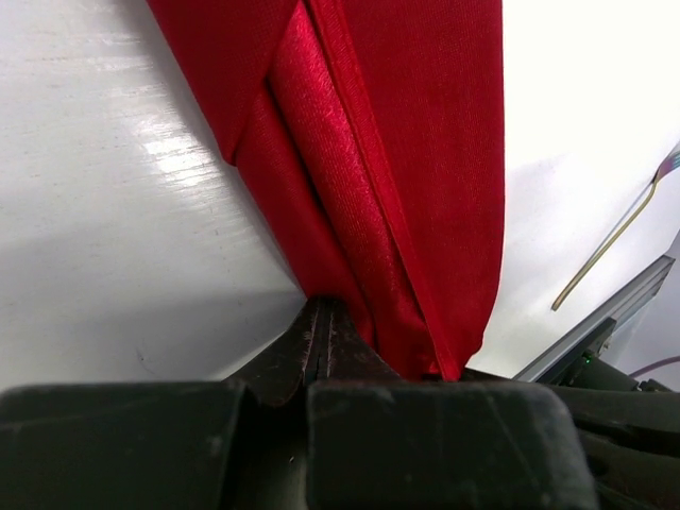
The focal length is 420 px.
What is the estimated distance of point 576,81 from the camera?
19.9 centimetres

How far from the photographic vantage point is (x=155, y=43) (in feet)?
0.273

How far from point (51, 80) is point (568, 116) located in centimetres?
21.9

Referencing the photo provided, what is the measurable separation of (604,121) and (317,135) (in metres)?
0.215

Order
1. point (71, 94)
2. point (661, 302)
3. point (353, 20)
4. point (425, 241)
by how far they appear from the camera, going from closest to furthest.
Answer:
point (71, 94), point (353, 20), point (425, 241), point (661, 302)

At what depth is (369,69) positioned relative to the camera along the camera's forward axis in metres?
0.117

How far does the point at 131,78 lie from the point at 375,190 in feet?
0.236

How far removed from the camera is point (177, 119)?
3.64 inches

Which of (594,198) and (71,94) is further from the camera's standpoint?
(594,198)

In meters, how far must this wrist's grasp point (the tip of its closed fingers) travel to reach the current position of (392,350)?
0.038

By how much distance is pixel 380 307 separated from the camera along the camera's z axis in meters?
0.150

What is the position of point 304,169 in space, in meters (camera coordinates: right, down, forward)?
(-0.010, -0.025, 0.113)

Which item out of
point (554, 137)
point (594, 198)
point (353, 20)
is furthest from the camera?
point (594, 198)

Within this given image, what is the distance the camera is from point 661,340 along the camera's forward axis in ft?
2.221

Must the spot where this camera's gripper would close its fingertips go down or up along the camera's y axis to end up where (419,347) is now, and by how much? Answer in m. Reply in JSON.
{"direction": "down", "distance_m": 0.020}

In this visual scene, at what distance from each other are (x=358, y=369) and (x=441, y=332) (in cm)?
11.0

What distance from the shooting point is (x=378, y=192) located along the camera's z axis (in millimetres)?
131

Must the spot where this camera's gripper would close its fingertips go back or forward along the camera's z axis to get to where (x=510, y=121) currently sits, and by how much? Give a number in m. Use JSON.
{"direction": "forward", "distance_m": 0.028}

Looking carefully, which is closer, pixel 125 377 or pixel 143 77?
pixel 143 77

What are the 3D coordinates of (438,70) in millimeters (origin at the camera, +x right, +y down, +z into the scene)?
(29, -59, 127)

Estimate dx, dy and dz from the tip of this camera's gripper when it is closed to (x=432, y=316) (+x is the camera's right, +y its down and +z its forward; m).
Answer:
(0.044, 0.007, 0.026)

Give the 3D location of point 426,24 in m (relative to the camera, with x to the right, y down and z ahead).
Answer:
(0.024, -0.068, 0.118)

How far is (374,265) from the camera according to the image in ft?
0.444

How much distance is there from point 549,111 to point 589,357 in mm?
375

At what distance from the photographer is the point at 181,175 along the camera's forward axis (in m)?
0.099

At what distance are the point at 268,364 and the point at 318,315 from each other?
39mm
